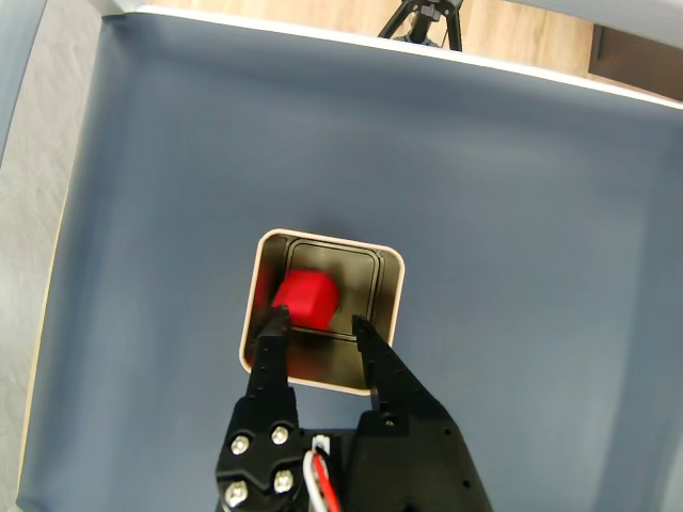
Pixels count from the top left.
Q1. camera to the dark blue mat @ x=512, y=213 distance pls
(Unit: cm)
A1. 20.6 cm.

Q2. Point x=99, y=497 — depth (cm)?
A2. 21.2 cm.

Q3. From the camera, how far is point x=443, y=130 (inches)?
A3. 8.1 in.

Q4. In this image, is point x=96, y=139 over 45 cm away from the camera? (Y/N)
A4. N.

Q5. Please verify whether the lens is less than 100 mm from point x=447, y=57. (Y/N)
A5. N.

